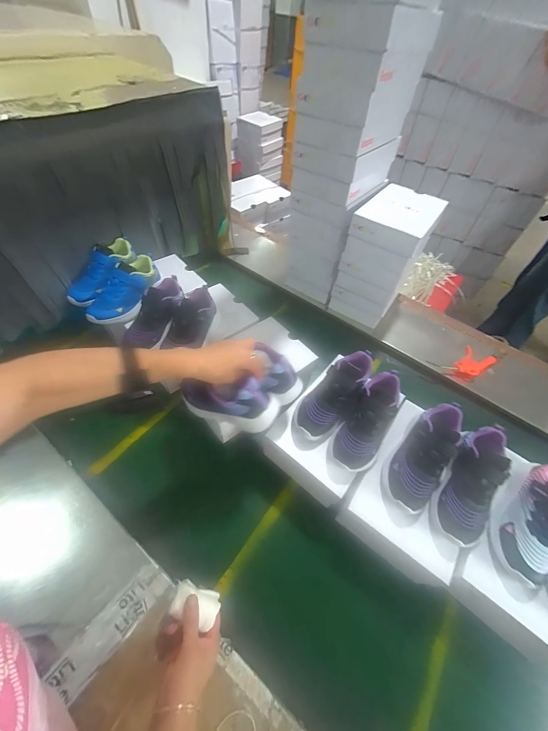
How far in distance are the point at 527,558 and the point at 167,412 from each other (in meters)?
0.732

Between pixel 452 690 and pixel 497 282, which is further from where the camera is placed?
pixel 497 282

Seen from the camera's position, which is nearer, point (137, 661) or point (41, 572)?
point (137, 661)

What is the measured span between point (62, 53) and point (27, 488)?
1193 millimetres

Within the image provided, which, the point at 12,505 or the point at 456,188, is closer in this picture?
the point at 12,505

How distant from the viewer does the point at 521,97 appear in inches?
45.26

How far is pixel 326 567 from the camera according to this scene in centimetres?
53.8

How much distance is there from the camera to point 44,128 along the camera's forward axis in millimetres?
563

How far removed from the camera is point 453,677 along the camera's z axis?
510mm

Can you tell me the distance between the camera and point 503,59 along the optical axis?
1.095m

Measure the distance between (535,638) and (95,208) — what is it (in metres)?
1.180

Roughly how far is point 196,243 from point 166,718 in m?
1.123

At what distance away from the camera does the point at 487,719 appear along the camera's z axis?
45.5cm

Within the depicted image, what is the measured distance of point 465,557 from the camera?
47.7 centimetres

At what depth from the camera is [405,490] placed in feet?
1.676

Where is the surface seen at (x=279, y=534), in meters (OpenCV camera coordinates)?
(0.011, 0.339, 0.578)

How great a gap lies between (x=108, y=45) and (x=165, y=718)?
1.563 m

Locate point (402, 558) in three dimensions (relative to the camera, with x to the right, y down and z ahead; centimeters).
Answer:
(22.9, 34.5, 51.4)

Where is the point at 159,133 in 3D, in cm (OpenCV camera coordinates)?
(-29.2, -59.0, 73.5)

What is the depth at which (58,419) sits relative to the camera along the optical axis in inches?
25.67

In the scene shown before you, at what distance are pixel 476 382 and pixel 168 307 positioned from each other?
2.858 ft

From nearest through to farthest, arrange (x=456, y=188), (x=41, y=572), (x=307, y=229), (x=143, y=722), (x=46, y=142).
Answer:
1. (x=143, y=722)
2. (x=41, y=572)
3. (x=46, y=142)
4. (x=307, y=229)
5. (x=456, y=188)

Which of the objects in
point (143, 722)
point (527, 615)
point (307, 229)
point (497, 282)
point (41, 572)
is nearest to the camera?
point (143, 722)
